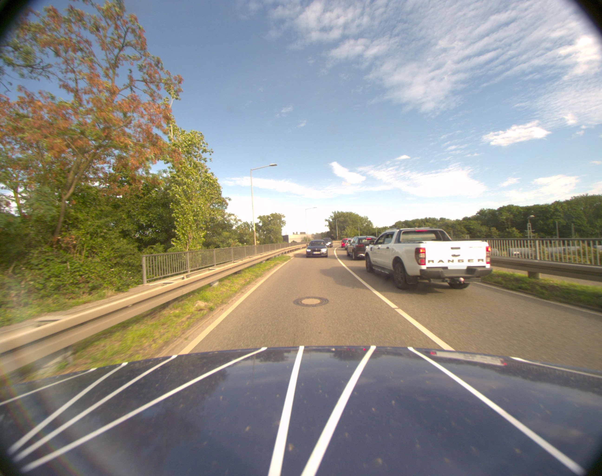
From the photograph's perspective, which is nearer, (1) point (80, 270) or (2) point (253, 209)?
(1) point (80, 270)

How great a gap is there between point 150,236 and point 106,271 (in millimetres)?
6052

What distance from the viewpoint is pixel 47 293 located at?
6.15 m

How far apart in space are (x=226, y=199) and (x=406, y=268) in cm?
1870

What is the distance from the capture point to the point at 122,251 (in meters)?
7.54

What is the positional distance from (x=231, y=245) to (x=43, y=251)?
11.9 meters

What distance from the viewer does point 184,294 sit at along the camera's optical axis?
4.38 meters

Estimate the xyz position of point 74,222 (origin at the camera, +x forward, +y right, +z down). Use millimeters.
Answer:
(6541, -7057, -549)

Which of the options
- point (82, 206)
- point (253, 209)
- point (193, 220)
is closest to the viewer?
point (82, 206)

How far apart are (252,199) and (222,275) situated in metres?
15.4

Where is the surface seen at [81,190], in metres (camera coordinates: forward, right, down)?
(7.21, -7.52, -1.70)

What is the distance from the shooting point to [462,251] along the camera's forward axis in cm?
494

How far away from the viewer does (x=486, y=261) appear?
193 inches

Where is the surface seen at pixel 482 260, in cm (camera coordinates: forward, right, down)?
(491, 417, 46)

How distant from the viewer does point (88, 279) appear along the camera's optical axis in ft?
21.2

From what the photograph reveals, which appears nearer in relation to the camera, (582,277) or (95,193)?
(582,277)

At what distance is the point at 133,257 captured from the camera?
8.35 m

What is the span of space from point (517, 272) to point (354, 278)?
4.84 m

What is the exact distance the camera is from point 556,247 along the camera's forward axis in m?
7.69

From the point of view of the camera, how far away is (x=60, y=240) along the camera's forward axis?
6305 mm

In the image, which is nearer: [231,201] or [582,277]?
[582,277]

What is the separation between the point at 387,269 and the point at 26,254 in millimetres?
10264

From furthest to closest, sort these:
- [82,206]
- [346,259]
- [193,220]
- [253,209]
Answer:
[253,209] → [346,259] → [193,220] → [82,206]
